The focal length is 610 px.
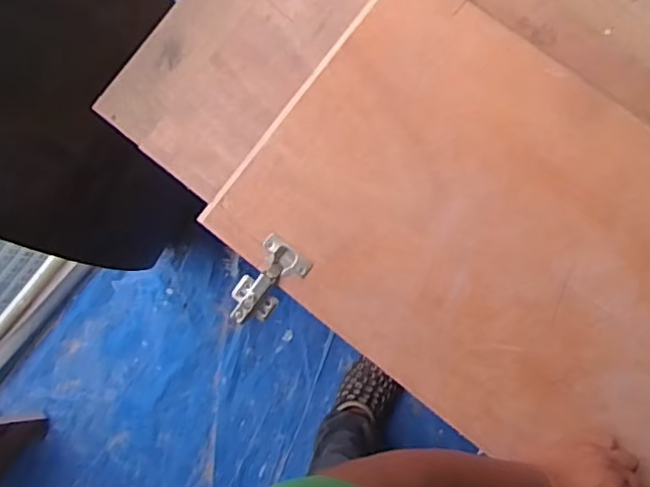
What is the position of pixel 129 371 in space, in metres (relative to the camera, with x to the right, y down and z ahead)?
(-0.456, 0.300, 1.417)

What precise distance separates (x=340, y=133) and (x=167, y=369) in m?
0.879

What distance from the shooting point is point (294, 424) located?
4.456ft

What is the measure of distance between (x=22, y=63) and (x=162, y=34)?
17.3cm

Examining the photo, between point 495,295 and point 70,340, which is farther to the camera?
point 70,340

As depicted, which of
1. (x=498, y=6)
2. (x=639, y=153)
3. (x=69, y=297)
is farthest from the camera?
(x=69, y=297)

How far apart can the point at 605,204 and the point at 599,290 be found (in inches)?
3.78

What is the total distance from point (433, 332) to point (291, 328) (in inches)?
27.62

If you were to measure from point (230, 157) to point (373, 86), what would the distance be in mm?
196

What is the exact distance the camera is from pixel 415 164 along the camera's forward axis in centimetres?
71.7

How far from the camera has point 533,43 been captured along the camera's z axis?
72.8 cm

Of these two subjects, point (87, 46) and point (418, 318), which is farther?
point (87, 46)

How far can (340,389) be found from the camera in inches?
52.45

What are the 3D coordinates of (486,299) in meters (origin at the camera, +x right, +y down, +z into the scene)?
(0.182, 0.063, 0.688)

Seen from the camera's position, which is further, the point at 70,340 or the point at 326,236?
the point at 70,340

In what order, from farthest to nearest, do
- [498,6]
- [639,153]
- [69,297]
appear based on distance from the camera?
[69,297] > [498,6] > [639,153]

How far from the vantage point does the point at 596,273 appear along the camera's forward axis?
68.0 centimetres

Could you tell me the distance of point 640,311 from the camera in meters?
0.677

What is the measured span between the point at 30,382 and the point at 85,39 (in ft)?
3.189

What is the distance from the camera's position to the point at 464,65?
2.376 feet

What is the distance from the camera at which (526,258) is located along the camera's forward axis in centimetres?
68.5

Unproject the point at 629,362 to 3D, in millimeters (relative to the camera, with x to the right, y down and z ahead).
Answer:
(339, 132, 674)

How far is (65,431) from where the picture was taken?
143.0cm
